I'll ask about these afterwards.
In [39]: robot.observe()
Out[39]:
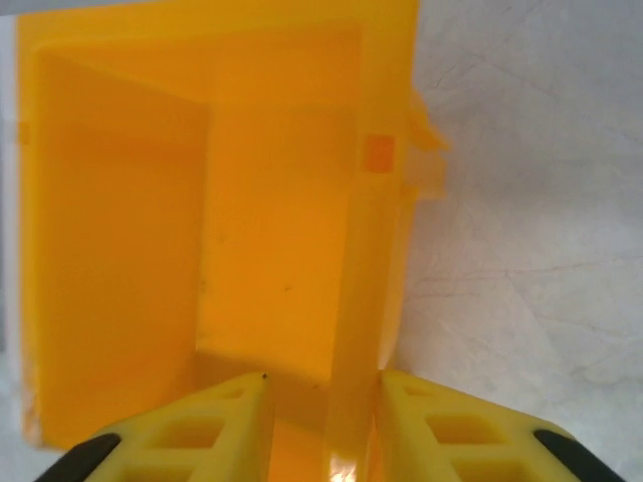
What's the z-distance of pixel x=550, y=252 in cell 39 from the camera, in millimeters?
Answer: It's about 134 mm away.
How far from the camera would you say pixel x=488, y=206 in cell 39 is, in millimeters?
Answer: Looks like 141 mm.
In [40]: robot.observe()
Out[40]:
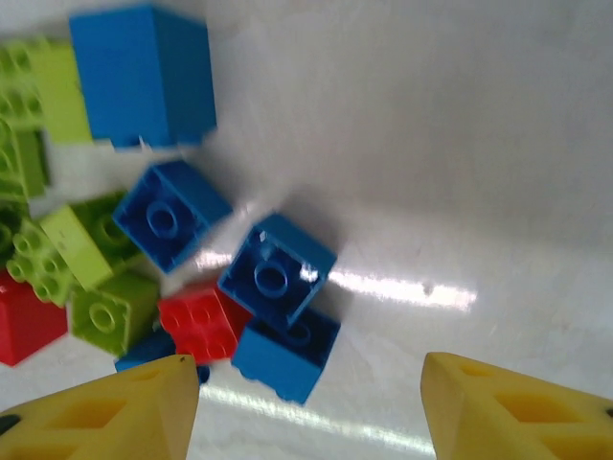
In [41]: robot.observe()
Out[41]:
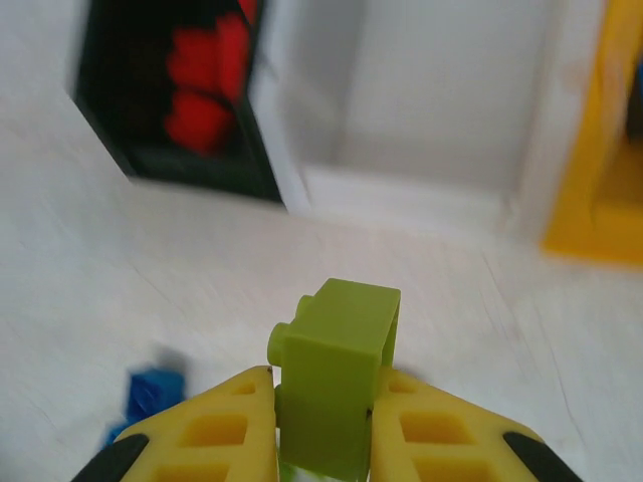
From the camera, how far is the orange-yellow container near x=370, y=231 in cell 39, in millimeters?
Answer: Roughly 86 mm.
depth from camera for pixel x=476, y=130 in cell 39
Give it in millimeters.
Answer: Looks like 140 mm.
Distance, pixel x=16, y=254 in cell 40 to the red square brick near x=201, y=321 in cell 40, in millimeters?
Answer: About 99 mm apart.
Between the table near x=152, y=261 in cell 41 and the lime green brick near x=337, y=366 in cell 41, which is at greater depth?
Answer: the table
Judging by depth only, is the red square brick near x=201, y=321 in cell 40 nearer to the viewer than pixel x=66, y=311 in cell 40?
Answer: yes
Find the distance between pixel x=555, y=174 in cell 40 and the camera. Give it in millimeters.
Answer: 118 mm from the camera.
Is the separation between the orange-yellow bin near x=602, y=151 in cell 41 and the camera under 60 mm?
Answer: no
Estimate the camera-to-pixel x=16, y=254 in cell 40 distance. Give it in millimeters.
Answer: About 176 mm.
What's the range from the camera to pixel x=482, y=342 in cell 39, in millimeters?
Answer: Pixel x=482, y=342 in cell 39 sits about 146 mm away.
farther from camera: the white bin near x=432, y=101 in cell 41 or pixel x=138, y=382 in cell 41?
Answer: Pixel x=138, y=382 in cell 41 is farther.
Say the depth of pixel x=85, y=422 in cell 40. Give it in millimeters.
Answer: Roughly 71 mm from the viewpoint.
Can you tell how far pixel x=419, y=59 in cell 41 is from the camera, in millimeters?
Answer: It's about 215 mm away.
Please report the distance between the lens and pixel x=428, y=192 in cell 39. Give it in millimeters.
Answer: About 142 mm.
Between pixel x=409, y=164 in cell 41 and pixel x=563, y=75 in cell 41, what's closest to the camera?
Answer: The nearer one is pixel x=563, y=75 in cell 41.
